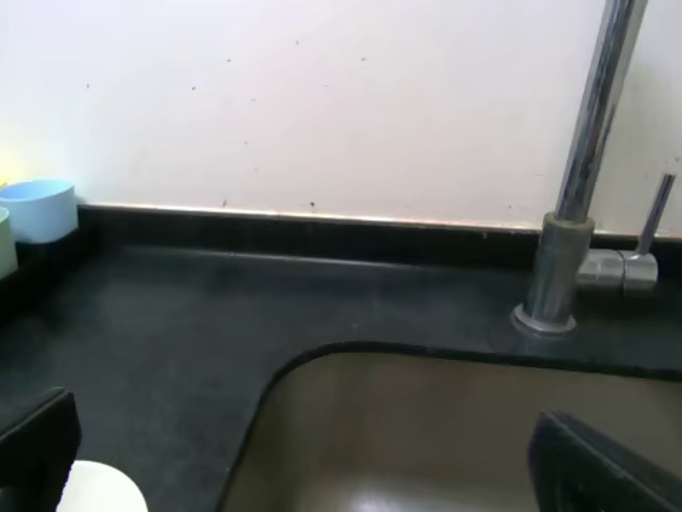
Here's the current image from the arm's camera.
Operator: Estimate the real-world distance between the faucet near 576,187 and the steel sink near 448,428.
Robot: 19.8 centimetres
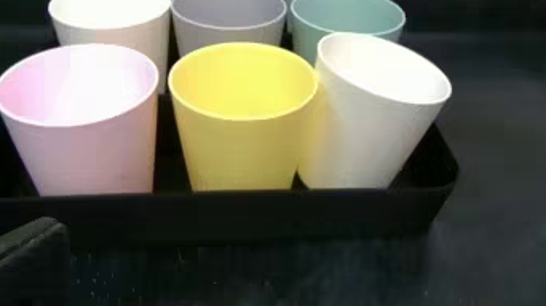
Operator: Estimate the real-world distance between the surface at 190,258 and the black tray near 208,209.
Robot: 3.2 centimetres
